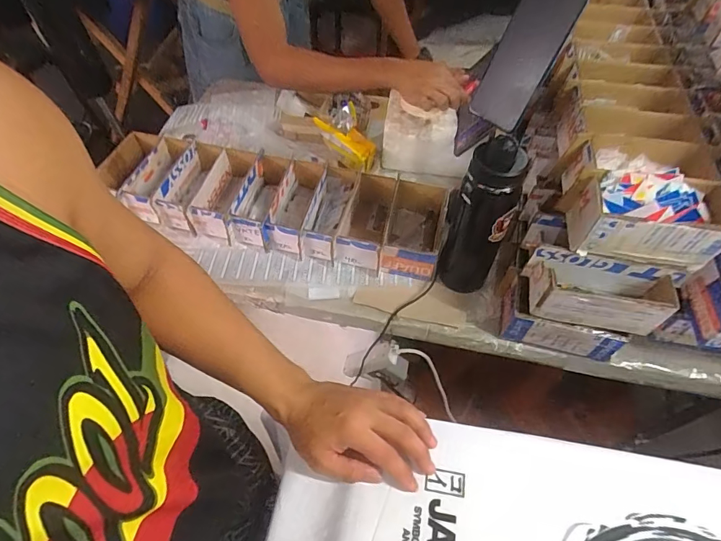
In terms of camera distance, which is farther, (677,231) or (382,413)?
(677,231)

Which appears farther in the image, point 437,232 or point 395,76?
point 395,76

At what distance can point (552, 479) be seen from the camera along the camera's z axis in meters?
0.42

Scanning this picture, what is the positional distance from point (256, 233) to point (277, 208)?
57 mm

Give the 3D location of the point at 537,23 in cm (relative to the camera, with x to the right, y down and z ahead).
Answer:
(25.8, -36.1, 61.7)

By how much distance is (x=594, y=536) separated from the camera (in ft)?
1.28

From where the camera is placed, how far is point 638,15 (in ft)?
2.59

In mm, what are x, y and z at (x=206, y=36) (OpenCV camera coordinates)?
(-422, -642, 1161)

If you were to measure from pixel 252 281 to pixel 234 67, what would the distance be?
0.76m

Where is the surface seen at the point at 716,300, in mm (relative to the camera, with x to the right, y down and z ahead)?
(458, 39, 544)

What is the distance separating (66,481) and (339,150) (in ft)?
2.45

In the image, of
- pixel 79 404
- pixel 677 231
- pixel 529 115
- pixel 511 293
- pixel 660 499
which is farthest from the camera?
pixel 529 115

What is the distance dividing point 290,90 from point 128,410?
82.8cm

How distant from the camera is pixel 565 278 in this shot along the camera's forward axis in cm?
60.6

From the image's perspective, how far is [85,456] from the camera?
21.1 cm

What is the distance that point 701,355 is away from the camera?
2.077 feet

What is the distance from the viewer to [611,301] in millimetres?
524

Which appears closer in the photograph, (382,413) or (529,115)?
(382,413)

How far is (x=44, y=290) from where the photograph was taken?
0.20 metres

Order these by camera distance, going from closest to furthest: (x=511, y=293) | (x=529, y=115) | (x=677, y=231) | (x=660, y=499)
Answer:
(x=660, y=499) → (x=677, y=231) → (x=511, y=293) → (x=529, y=115)

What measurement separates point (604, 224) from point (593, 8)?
21.15 inches

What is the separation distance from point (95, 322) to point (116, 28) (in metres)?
1.82

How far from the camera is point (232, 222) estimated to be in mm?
715
